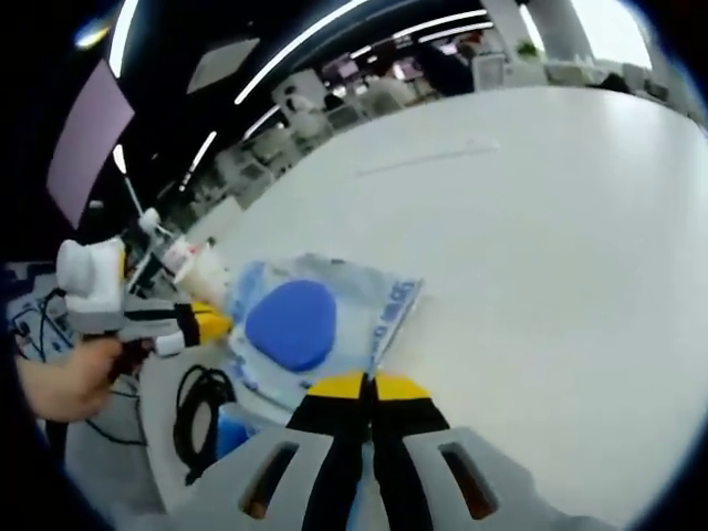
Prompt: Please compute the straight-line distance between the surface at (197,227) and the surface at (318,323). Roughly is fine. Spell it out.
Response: two hundred thirteen centimetres

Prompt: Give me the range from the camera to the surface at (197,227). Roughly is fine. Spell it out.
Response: one hundred sixty-six centimetres

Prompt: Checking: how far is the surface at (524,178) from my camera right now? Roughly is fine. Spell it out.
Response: eighteen centimetres

